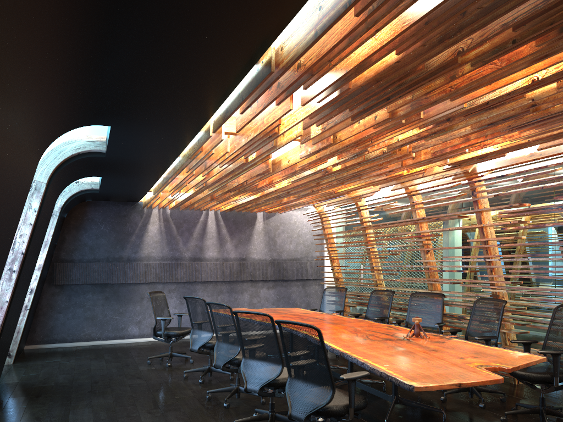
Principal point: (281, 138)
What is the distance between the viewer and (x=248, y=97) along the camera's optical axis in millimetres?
3885

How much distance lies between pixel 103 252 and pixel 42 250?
1.98 meters

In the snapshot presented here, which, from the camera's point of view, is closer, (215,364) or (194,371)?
(215,364)

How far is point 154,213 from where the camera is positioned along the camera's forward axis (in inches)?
438

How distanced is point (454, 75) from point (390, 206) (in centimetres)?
732

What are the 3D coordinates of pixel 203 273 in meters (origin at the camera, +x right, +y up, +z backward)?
(-1.82, -3.13, -11.19)

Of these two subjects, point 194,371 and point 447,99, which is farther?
point 194,371

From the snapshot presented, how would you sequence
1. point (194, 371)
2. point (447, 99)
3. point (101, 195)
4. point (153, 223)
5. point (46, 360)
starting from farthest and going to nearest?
1. point (153, 223)
2. point (101, 195)
3. point (46, 360)
4. point (194, 371)
5. point (447, 99)

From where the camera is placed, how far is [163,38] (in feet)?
10.6

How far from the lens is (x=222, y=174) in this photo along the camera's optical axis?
7.07 metres

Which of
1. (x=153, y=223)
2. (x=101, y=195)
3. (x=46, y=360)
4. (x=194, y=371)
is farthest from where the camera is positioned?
(x=153, y=223)

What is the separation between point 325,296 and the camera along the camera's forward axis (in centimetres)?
933

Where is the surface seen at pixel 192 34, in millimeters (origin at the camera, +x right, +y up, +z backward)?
(-588, 687, -3171)

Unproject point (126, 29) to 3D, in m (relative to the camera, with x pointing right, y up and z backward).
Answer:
(-0.99, 0.70, -3.09)

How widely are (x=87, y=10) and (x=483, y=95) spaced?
307 cm

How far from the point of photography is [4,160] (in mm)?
3248

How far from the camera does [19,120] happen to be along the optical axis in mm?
3383

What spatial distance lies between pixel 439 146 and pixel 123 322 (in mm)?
8045

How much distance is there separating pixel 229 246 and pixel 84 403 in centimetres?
603

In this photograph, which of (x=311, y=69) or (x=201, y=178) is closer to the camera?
(x=311, y=69)

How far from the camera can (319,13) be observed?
9.53ft

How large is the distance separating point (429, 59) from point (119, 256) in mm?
9275

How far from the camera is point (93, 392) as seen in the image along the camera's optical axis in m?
6.19
